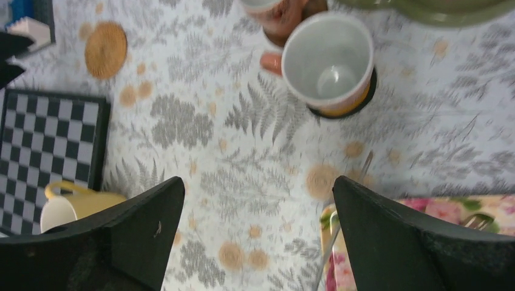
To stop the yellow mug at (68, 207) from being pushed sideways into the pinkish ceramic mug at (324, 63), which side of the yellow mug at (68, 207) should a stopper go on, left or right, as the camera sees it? right
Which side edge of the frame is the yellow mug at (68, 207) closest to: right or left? left
